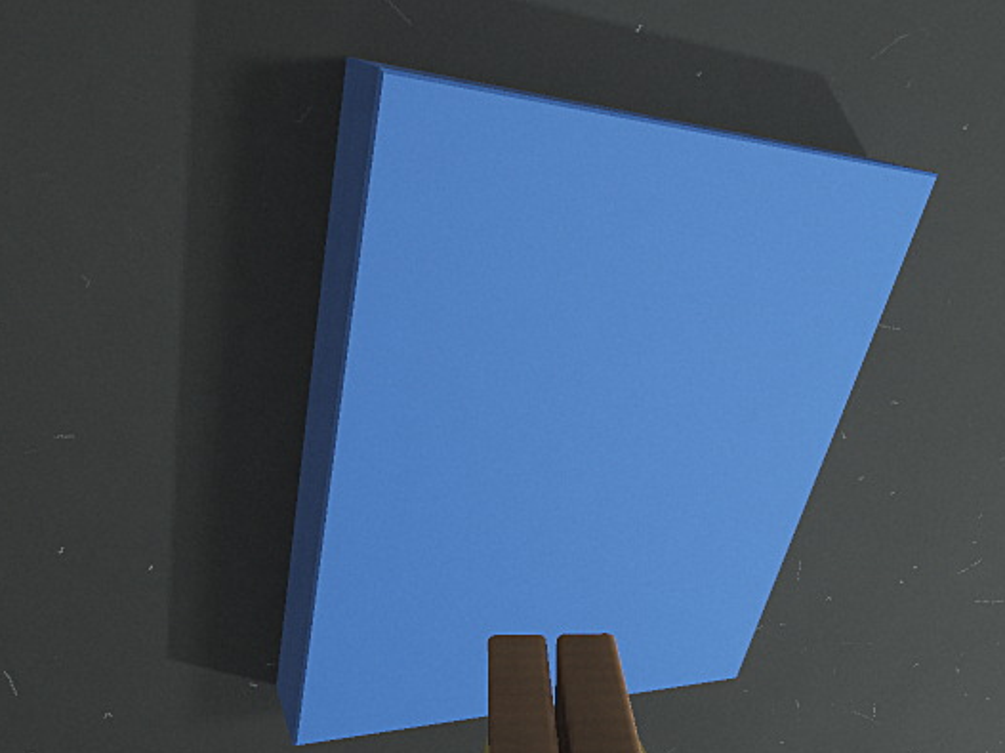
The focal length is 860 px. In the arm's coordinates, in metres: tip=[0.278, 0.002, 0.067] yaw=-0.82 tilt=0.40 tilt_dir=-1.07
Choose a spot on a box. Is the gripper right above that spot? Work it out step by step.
Box: pixel (563, 387)
Going straight down, the gripper lands at: (309, 324)
Gap right in the image ≈ 0.054 m
Gap up in the image ≈ -0.016 m
Image right, in the arm's axes = (cos(yaw), sin(yaw)) = (cos(-0.82), sin(-0.82)) = (0.682, -0.731)
Image up, in the arm's axes = (-sin(yaw), cos(yaw)) = (0.731, 0.682)
Move = gap right × image right + gap up × image up = 0.054 × (0.682, -0.731) + (-0.016) × (0.731, 0.682) = (0.025, -0.050) m
Goal = tip + move = (0.278, 0.002) + (0.025, -0.050) = (0.303, -0.048) m
Length of the move = √(0.025² + (-0.050)²) = 0.056 m
Lined up (within 0.02 m)? 0.056 ≥ 0.02, so no
